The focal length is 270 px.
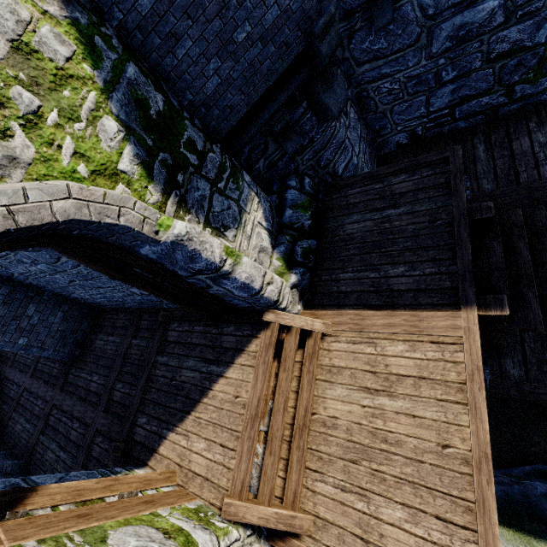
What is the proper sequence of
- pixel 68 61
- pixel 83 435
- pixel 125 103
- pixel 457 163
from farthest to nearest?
1. pixel 83 435
2. pixel 457 163
3. pixel 125 103
4. pixel 68 61

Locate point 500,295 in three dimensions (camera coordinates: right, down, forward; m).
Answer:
(2.78, 0.27, 3.35)

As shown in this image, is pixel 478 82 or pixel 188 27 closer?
pixel 188 27

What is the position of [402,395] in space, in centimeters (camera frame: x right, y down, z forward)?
(164, 154, 347)

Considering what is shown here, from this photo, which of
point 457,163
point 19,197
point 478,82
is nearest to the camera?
point 19,197

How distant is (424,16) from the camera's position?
509cm

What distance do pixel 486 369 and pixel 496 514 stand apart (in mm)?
3366

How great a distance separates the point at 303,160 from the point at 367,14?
2.95 m

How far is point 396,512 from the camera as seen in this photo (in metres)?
3.04

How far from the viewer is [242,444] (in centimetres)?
378

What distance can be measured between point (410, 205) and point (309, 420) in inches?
147

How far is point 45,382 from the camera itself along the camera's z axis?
936cm

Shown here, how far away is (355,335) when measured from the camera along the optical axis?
413 centimetres

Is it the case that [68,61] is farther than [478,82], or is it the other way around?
[478,82]

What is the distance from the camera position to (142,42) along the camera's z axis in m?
3.07

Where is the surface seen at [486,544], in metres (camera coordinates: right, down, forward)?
(2.01, 2.54, 2.57)

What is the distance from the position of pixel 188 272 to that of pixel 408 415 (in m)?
3.29

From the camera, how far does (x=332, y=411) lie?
12.6ft

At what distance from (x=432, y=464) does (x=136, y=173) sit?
449 cm

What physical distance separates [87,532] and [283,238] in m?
4.31

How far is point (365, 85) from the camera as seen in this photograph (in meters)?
6.38

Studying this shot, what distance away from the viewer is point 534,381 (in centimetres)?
431
